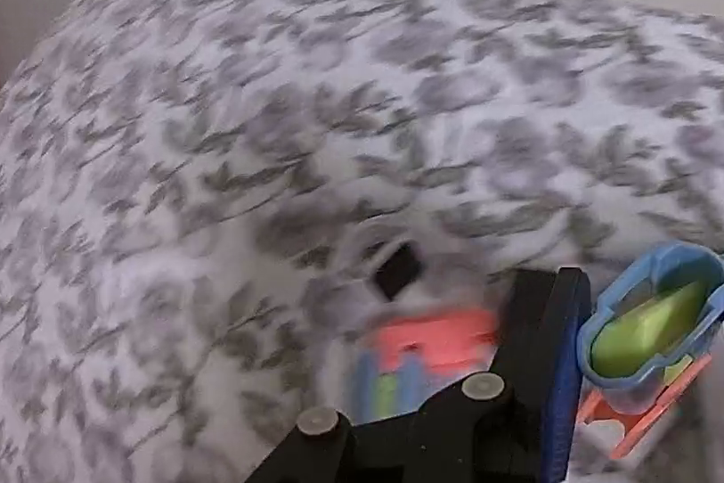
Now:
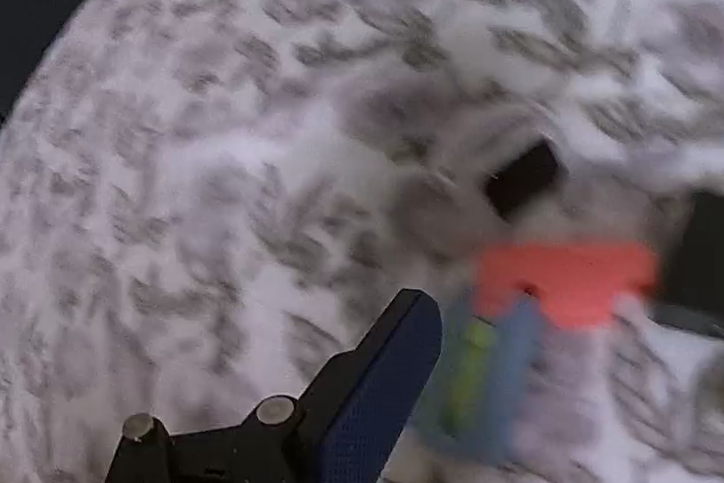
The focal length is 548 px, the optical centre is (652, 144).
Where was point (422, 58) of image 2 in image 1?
[305, 183]
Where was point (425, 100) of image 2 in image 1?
[314, 218]
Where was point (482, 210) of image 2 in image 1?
[374, 297]
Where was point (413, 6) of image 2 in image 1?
[291, 138]
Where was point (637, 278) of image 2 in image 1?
[484, 332]
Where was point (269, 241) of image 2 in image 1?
[210, 338]
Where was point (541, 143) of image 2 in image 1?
[405, 245]
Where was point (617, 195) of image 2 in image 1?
[463, 277]
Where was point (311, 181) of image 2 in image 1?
[236, 287]
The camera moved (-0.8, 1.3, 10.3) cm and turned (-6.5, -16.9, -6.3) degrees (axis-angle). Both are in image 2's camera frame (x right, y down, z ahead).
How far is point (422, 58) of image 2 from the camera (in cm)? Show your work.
Same point in image 1: (305, 183)
Lens distortion: too large to triangulate
Depth ≈ 28.8 cm
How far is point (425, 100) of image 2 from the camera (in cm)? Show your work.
Same point in image 1: (314, 218)
Lens distortion: too large to triangulate
Depth ≈ 27.0 cm
